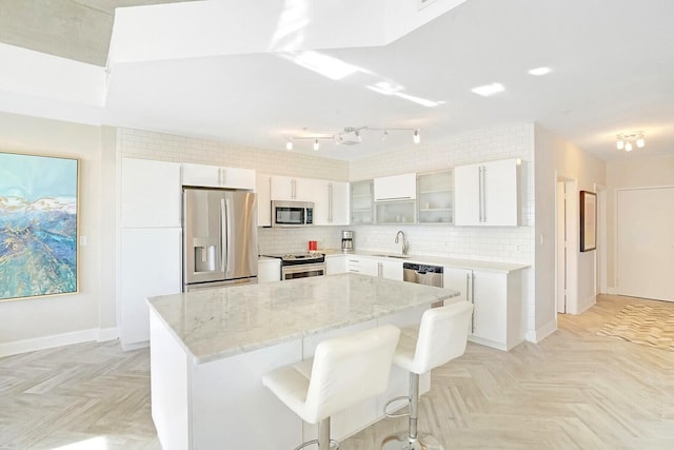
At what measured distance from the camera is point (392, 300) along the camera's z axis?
89.6 inches

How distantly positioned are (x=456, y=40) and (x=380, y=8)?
537 millimetres

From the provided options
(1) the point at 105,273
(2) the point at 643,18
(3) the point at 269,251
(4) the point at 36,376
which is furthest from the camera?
(3) the point at 269,251

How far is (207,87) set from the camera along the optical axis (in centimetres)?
296

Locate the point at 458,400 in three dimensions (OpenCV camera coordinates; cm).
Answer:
(100, 144, 276)

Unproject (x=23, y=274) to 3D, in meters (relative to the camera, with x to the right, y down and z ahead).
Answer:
(-3.52, 0.56, 3.77)

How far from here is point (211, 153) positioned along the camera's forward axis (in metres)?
4.89

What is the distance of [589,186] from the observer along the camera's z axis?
19.0 ft

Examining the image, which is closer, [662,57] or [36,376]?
[662,57]

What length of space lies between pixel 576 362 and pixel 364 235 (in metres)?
3.62

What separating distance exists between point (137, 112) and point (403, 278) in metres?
3.86

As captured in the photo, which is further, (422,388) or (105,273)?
(105,273)

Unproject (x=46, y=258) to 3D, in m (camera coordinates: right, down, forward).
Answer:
(-3.36, 0.39, 3.89)

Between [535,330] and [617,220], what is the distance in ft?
13.5

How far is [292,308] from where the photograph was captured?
82.1 inches

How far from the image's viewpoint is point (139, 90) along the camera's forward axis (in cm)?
303

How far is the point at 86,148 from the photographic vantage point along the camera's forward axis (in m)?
4.16

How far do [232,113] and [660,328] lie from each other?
620 cm

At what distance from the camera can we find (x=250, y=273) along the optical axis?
447 centimetres

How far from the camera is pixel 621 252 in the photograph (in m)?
6.48

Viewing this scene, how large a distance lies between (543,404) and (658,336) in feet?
9.25

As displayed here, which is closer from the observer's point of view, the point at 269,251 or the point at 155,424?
the point at 155,424

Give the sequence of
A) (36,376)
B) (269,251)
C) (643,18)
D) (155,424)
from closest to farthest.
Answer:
(643,18)
(155,424)
(36,376)
(269,251)
